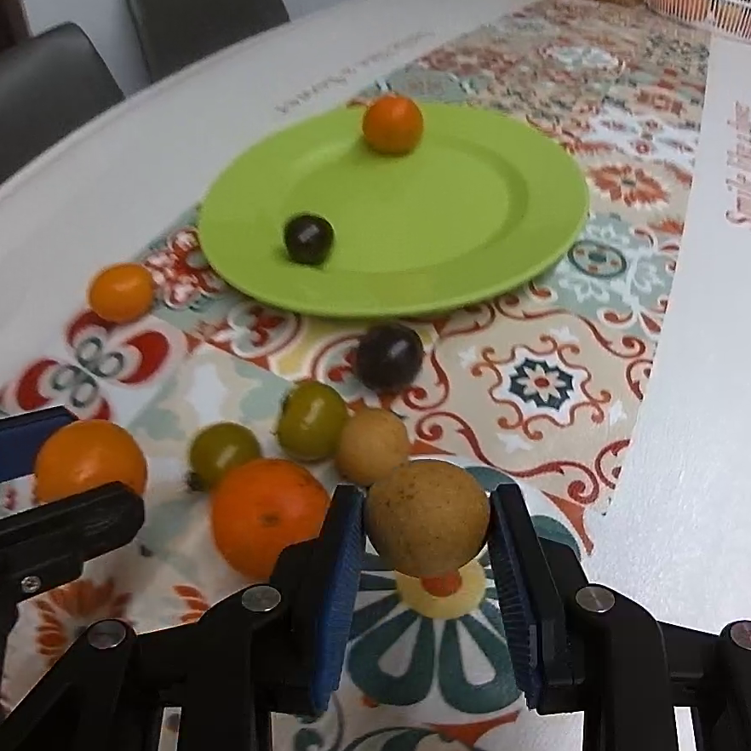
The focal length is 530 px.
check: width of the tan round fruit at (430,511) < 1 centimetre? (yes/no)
no
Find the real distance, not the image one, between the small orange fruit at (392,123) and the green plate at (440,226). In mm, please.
89 millimetres
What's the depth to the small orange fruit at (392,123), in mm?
311 millimetres
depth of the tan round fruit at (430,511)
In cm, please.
10.7 centimetres
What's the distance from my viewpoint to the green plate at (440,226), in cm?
27.9 centimetres
